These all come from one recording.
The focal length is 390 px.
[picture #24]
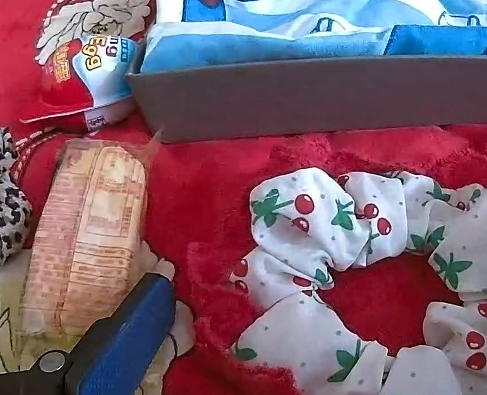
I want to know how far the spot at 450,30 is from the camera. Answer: In this image, the depth of the spot at 450,30 is roughly 128mm.
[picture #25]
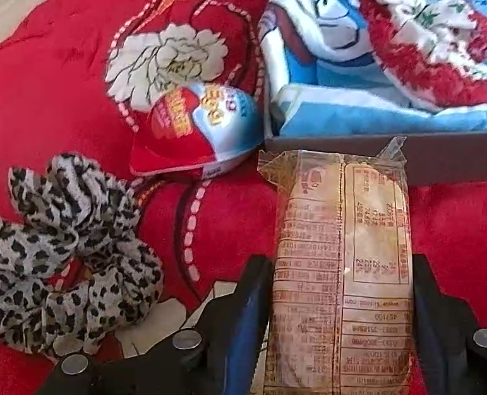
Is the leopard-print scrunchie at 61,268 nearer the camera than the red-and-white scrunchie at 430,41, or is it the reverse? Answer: Out of the leopard-print scrunchie at 61,268 and the red-and-white scrunchie at 430,41, closest to the camera is the leopard-print scrunchie.
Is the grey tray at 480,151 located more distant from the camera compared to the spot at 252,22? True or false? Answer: False.
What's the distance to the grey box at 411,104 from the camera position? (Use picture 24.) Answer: The range from the camera to the grey box at 411,104 is 146mm.
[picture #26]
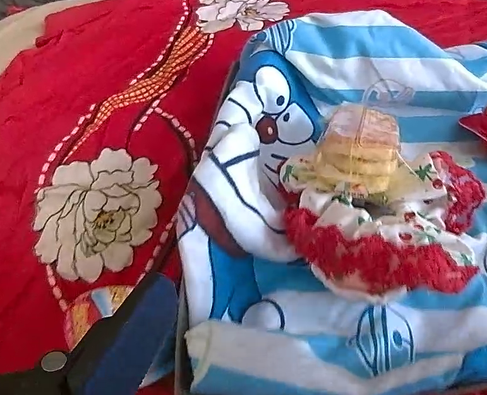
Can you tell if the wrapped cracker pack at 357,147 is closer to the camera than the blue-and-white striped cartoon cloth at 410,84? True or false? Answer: True.
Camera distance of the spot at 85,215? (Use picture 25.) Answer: The camera sees the spot at 85,215 at a depth of 147mm.
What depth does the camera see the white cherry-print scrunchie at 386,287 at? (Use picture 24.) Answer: The depth of the white cherry-print scrunchie at 386,287 is 115mm.
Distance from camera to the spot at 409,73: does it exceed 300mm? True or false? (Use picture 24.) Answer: False.
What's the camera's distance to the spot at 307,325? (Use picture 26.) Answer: From where the picture was taken, the spot at 307,325 is about 169mm away.
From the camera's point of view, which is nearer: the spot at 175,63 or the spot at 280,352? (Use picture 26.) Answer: In the comparison between the spot at 175,63 and the spot at 280,352, the closer to the camera is the spot at 280,352.
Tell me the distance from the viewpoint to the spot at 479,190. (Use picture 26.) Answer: Looking through the camera, the spot at 479,190 is about 172mm away.
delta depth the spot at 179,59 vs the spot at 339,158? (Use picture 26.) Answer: How much farther the spot at 179,59 is than the spot at 339,158 from the camera: 141mm.
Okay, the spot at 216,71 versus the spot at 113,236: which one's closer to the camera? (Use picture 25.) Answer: Of the spot at 216,71 and the spot at 113,236, nearest the camera position is the spot at 113,236.
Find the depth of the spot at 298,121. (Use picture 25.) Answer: The camera depth at the spot at 298,121 is 166mm.
